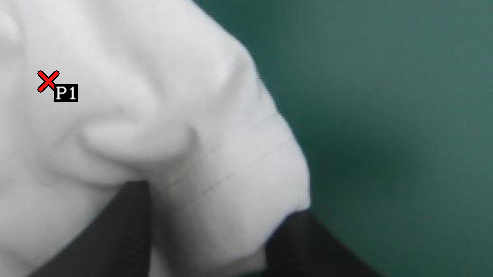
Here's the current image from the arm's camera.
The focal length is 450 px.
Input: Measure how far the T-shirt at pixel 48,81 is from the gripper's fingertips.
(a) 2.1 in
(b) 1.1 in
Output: (a)
